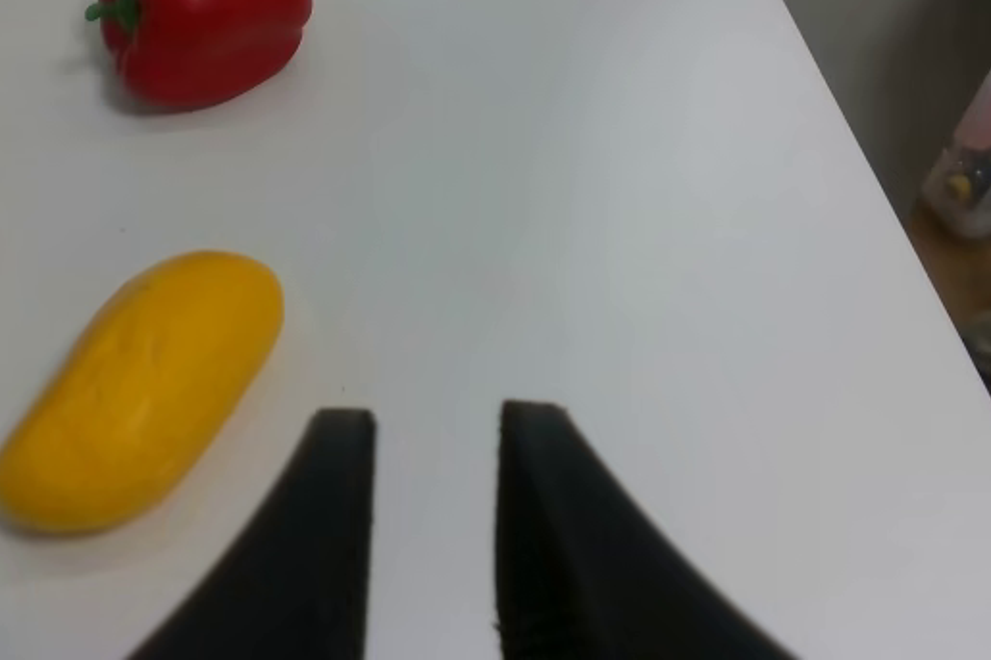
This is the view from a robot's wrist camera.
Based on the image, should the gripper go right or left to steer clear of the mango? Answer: Right.
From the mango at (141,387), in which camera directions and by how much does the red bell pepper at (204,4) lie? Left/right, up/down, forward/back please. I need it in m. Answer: 0.004 m to the right; 0.144 m up; 0.101 m forward.
